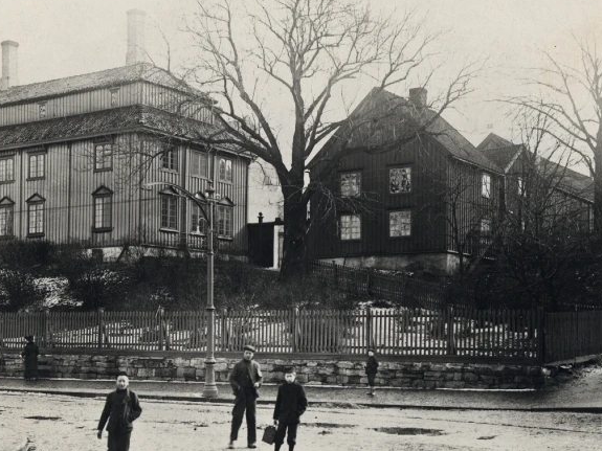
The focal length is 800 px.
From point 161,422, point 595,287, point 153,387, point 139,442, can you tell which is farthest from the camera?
point 595,287

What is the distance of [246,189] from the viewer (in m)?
33.9

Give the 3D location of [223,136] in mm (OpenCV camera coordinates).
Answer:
(-2939, -3371, 30239)

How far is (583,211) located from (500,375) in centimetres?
743

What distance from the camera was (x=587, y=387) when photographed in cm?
1747

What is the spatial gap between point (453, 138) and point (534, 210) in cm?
1293

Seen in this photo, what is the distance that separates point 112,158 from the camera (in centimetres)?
2684

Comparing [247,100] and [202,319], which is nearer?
[202,319]

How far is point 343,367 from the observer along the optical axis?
19983mm

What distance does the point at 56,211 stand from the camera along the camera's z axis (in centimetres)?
2940

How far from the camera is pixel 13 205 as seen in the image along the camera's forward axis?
27.2m

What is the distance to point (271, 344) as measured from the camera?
2078cm

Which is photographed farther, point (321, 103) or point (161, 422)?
point (321, 103)

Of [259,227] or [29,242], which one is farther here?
[259,227]

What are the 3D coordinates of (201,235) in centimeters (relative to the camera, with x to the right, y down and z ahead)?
(-310, 33, 2473)

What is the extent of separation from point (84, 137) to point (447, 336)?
1242cm

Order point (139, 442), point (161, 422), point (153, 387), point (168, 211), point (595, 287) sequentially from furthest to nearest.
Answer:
point (168, 211), point (595, 287), point (153, 387), point (161, 422), point (139, 442)

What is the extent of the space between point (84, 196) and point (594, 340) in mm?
17224

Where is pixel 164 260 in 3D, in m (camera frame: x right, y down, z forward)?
(-4.05, 1.03, 23.64)

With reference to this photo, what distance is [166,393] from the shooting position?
18655mm

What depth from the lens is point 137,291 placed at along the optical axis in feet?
75.5

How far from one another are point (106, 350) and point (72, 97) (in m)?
7.60

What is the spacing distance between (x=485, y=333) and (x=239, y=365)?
29.6 feet
